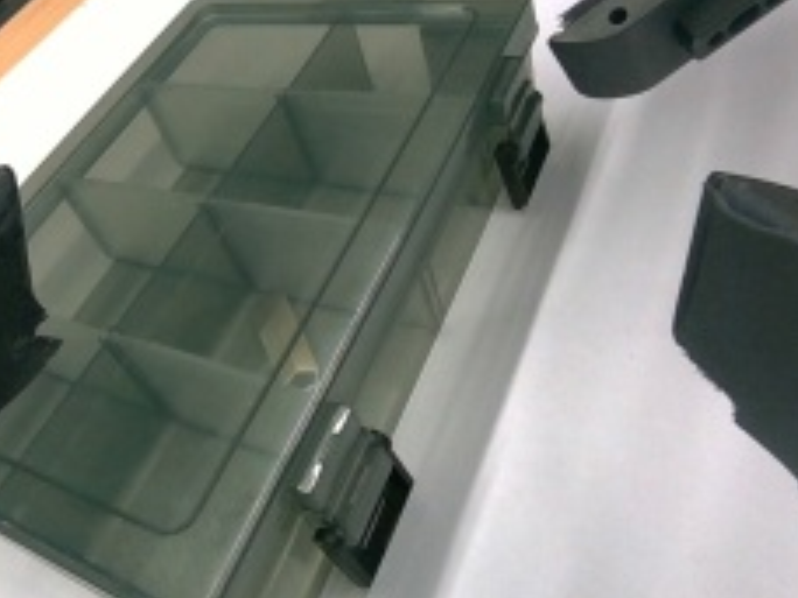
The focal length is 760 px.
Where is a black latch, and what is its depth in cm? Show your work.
Location: (355, 484)
Opposite edges: (325, 551), (374, 431)
Size in pixels = √((374 − 325)² + (551 − 431)²) = 130 px
Actual size ≈ 2.6 cm
Depth = focal length × actual size ÷ size in pixels = 760 × 2.6 ÷ 130 = 15.2 cm
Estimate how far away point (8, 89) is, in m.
0.408
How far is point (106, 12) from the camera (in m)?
0.434
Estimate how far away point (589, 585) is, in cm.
15.7
